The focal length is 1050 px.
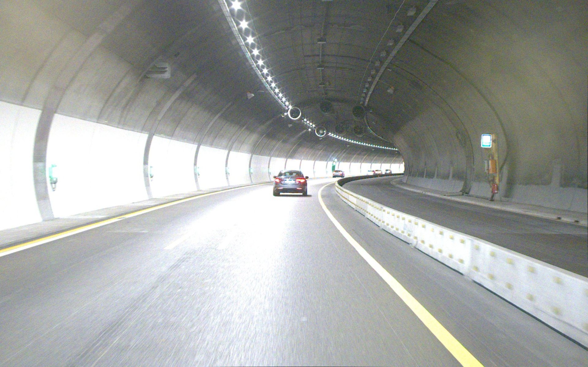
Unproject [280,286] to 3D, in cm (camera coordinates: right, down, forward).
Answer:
(-14, 134, 1327)

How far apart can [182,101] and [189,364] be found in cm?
4239

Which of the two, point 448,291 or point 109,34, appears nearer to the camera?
point 448,291

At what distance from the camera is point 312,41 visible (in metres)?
54.8

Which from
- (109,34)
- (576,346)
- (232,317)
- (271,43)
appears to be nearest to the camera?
(576,346)

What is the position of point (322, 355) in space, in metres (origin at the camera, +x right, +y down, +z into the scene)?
(0.25, 1.43, 8.55)

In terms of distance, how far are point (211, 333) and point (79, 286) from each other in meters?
4.21

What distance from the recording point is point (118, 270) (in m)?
15.4

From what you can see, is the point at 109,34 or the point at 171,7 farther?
the point at 171,7

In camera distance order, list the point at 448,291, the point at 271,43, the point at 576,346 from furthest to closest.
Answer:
the point at 271,43, the point at 448,291, the point at 576,346

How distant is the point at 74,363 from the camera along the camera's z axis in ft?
26.4

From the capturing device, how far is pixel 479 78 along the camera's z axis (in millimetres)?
47595

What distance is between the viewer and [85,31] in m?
26.6

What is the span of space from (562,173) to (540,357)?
32455mm

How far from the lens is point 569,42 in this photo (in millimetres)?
31928

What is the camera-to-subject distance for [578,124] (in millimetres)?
36841

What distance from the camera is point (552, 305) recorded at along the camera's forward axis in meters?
10.1

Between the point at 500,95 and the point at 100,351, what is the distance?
3981cm

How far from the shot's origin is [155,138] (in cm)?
4812

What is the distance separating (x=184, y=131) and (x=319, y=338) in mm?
47981

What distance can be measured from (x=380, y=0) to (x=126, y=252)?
24930mm

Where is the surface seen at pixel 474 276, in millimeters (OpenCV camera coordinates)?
(2485, 1314, 14274)
